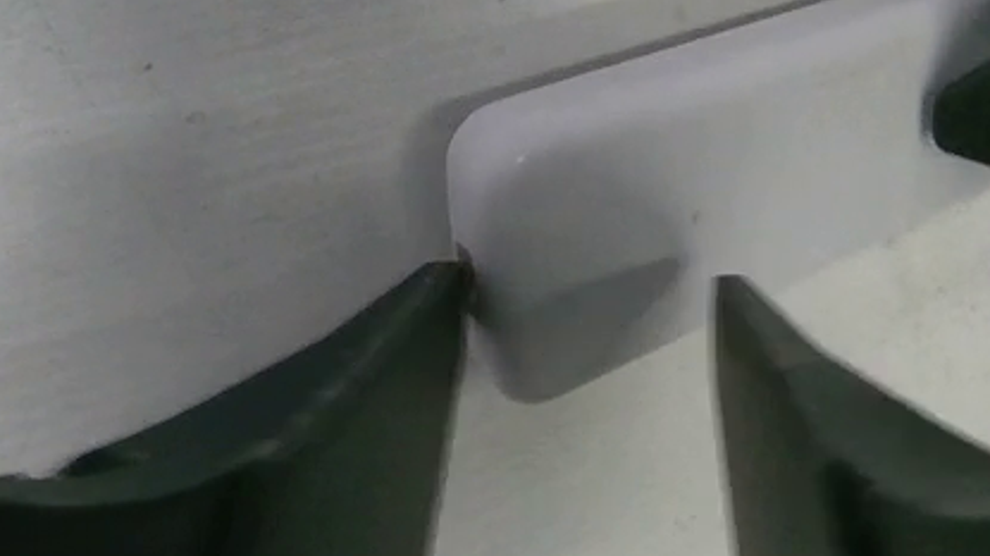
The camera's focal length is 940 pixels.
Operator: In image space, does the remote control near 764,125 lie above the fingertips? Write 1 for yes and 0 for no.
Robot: 1
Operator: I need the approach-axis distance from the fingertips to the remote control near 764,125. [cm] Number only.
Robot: 3.1
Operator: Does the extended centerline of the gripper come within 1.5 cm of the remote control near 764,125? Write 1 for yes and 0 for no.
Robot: 0
